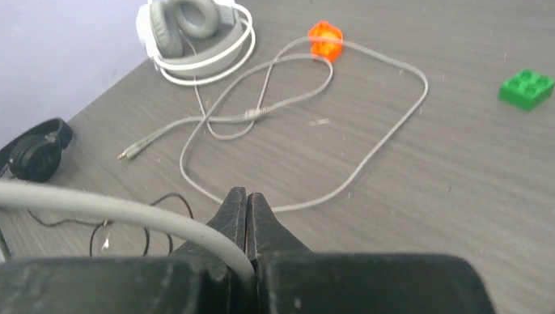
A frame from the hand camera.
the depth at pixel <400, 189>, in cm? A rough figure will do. ~34 cm
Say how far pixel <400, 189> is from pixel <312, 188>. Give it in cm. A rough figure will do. ~9 cm
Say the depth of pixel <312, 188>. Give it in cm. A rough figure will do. ~37 cm
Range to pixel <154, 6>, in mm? ~577 mm
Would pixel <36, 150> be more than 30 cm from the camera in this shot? yes
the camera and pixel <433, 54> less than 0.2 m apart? no
